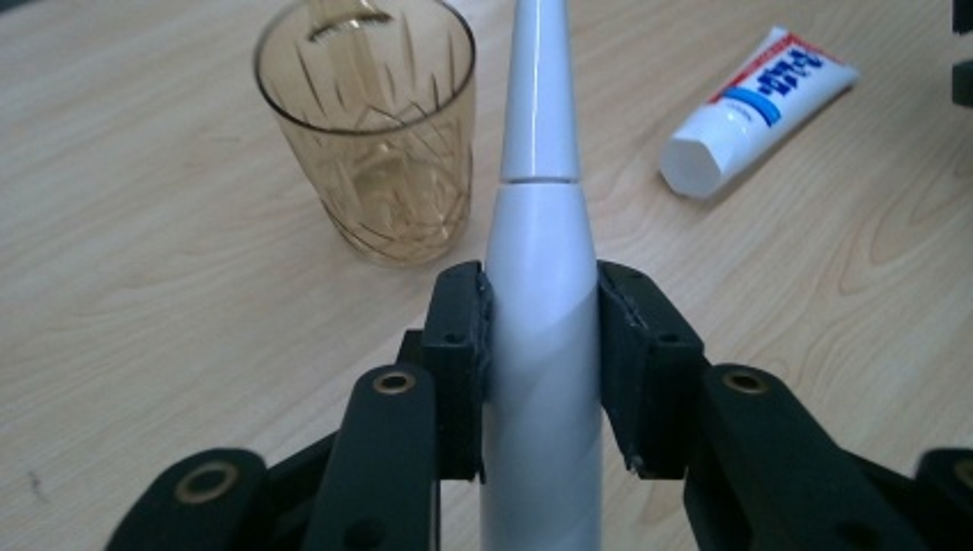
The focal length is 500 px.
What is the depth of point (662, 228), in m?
0.260
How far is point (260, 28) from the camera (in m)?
0.318
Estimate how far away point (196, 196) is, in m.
0.262
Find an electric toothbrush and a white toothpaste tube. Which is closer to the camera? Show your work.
Electric toothbrush: at (540, 265), depth ≈ 8.5 cm
White toothpaste tube: at (751, 109), depth ≈ 24.9 cm
Depths: 8.5 < 24.9
Answer: electric toothbrush
